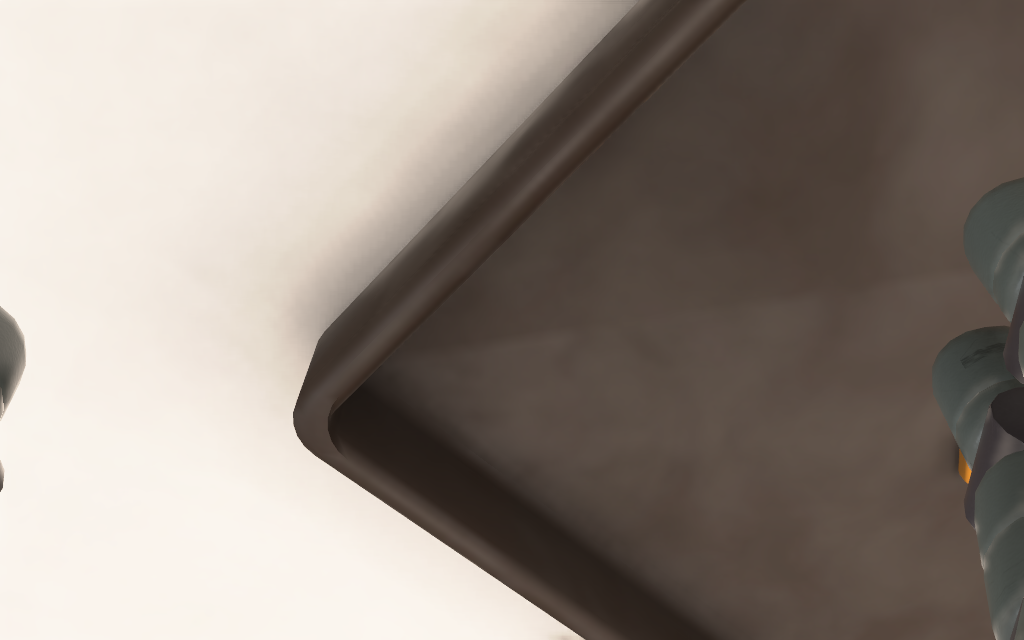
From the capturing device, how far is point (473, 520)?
0.696 ft

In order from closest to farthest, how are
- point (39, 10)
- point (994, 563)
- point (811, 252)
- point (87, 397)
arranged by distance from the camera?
1. point (994, 563)
2. point (39, 10)
3. point (811, 252)
4. point (87, 397)

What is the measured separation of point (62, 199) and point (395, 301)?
0.086 meters

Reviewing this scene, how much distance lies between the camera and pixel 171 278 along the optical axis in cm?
21.4

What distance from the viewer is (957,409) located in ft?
0.405

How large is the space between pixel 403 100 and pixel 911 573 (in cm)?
19.3

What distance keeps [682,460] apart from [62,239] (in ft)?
0.532

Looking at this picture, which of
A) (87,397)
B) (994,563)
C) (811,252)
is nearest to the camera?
(994,563)

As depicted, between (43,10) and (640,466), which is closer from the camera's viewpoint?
(43,10)

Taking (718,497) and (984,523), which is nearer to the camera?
(984,523)

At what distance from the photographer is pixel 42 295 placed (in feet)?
0.706

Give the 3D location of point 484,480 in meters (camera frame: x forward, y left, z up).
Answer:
(0.229, 0.007, -0.041)

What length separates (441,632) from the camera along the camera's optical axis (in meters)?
0.271

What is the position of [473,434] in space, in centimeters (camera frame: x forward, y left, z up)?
(23.0, 1.0, -2.9)

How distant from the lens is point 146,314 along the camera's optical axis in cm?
21.8

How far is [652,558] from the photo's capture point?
251 mm

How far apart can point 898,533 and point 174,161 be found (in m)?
0.212

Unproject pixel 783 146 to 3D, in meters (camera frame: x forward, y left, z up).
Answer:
(0.196, -0.059, 0.038)

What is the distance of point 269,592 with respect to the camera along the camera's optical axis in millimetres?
262

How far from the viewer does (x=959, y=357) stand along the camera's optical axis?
0.128 metres

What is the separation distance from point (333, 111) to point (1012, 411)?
144 mm

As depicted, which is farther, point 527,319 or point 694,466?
point 694,466

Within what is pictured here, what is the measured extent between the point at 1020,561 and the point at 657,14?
10.9 cm
